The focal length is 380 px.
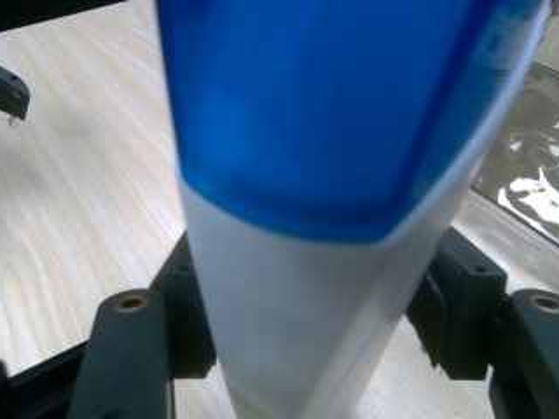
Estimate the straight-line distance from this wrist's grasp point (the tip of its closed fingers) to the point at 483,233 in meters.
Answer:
0.127

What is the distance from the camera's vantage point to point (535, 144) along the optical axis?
171 mm

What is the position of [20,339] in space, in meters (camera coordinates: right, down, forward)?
(-0.111, 0.056, 0.160)

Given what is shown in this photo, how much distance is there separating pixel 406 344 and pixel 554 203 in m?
0.099

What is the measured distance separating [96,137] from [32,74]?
11.7cm

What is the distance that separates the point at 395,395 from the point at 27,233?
19.5 cm

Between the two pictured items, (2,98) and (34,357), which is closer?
(34,357)

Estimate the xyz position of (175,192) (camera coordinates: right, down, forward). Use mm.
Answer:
(-59, -10, 217)

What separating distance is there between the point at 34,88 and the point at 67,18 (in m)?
0.135

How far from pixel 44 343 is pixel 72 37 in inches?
12.09

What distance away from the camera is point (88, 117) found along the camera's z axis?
0.267 metres

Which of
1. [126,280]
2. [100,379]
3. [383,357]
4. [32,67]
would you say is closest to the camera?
[100,379]

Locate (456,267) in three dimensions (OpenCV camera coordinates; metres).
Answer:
(0.036, 0.012, 0.076)

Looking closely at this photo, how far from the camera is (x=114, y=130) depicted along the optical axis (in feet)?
0.842

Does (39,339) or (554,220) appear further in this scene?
(554,220)

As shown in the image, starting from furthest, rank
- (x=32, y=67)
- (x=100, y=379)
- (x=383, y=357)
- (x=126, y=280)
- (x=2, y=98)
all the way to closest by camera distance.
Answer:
(x=32, y=67) → (x=2, y=98) → (x=126, y=280) → (x=383, y=357) → (x=100, y=379)

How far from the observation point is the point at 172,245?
0.631 feet

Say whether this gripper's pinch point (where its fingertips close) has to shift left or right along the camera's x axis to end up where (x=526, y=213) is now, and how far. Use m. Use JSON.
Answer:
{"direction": "right", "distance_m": 0.117}

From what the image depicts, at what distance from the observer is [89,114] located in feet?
0.884

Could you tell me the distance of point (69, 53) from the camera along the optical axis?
0.332 metres

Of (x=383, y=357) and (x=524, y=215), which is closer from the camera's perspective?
(x=383, y=357)

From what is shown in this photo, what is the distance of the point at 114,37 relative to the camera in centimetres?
35.0

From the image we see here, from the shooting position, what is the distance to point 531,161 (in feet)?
0.578

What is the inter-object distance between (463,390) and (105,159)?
22.6 centimetres

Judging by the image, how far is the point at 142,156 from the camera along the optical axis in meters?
0.238

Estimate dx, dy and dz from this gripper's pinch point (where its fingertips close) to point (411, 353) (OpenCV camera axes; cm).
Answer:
(4.6, 5.1, 4.3)

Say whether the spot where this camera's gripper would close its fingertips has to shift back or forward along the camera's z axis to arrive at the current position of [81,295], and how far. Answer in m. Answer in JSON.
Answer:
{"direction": "forward", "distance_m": 0.061}
